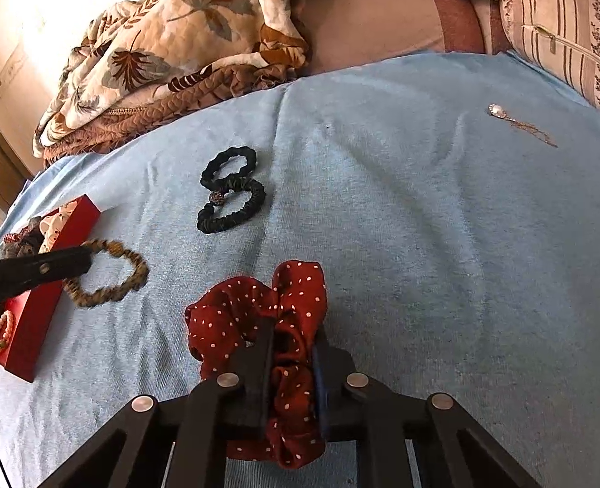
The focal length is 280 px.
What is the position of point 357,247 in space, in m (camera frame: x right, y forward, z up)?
(0.034, 0.163, -0.002)

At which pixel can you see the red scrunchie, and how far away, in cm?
(255, 302), 12.8 cm

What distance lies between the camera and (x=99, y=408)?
0.127m

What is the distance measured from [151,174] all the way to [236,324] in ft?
0.904

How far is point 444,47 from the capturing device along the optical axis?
35.8cm

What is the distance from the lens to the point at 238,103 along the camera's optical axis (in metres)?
0.387

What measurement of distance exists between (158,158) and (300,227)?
0.874ft

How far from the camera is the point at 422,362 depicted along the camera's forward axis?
111 mm

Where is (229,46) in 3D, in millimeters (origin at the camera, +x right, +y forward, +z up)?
(-113, 371, 335)

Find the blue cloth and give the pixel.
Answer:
(450,257)

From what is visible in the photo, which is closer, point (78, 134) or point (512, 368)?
point (512, 368)

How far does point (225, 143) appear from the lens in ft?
0.985

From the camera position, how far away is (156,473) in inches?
1.88

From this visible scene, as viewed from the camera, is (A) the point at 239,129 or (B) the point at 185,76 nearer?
(A) the point at 239,129

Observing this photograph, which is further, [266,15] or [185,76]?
[185,76]

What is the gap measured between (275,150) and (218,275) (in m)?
0.141

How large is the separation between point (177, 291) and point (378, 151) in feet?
0.622

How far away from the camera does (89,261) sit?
0.145 metres

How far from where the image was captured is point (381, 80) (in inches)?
12.23
